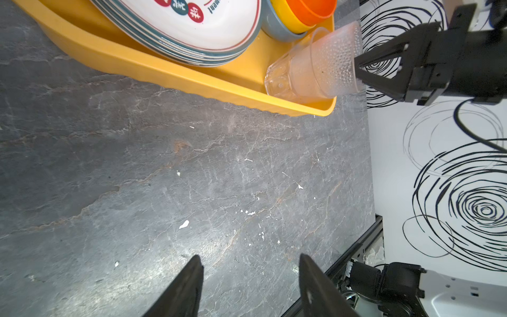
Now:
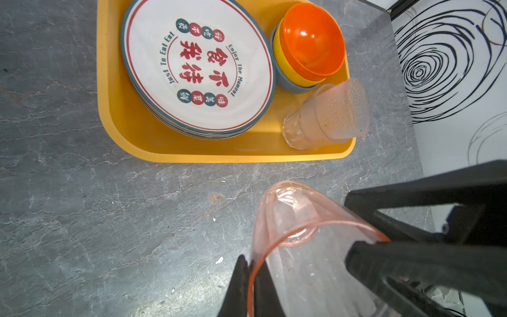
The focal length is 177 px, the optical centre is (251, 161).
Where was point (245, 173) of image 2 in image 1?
[219, 122]
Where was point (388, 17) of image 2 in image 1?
[357, 1]
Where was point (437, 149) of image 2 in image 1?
[382, 133]
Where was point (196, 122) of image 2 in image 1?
[159, 25]
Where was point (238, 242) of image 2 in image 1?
[208, 204]
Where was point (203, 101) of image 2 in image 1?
[170, 4]
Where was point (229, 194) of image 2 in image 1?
[199, 144]
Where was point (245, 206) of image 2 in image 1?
[217, 161]
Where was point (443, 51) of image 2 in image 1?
hidden
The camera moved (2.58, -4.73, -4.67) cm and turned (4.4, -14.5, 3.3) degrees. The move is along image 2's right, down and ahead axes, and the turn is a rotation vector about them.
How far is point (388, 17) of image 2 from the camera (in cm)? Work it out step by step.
In image 1: (357, 1)
Lens distortion: small, but non-square pixels can throw off triangulation
Depth ≈ 55.8 cm
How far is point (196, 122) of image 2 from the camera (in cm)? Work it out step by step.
In image 1: (159, 25)
Lens distortion: small, but non-square pixels can throw off triangulation
Depth ≈ 22.4 cm
